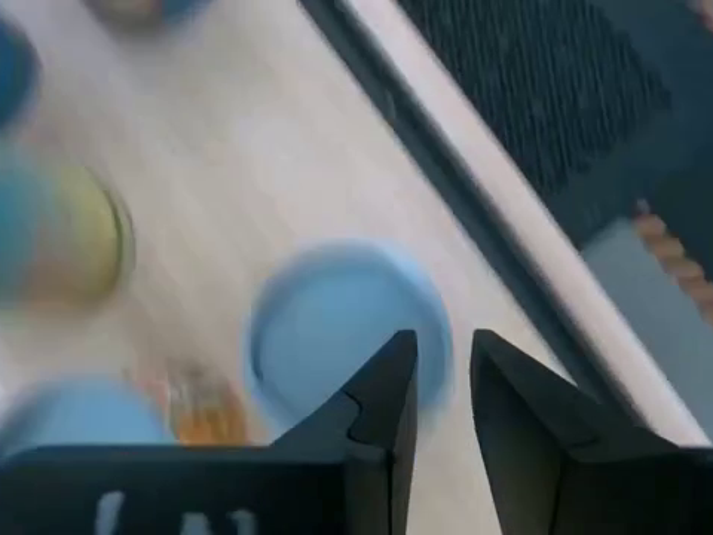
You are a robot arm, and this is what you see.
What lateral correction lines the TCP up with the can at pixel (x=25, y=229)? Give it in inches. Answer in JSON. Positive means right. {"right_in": -5.0}
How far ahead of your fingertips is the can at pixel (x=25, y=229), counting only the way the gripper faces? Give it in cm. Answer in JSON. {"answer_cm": 4.6}
